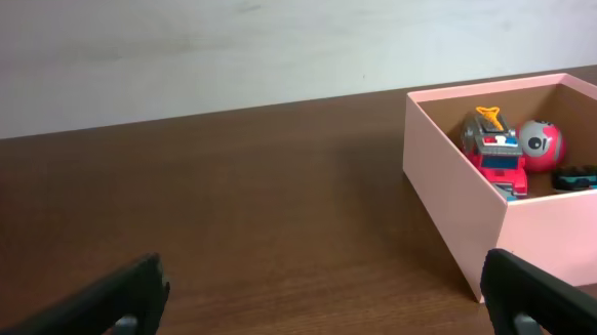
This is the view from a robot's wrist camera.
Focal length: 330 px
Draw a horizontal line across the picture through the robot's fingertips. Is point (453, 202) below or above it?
above
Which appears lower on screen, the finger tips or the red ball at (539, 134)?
the finger tips
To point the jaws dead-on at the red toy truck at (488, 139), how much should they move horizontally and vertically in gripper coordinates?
16.0 centimeters right / 6.2 centimeters down
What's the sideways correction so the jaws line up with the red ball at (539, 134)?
23.0 centimeters right
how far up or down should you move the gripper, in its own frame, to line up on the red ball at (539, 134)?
6.9 centimeters down
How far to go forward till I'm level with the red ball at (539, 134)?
around 25.9 centimeters
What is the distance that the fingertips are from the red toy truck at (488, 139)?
around 28.6 centimeters
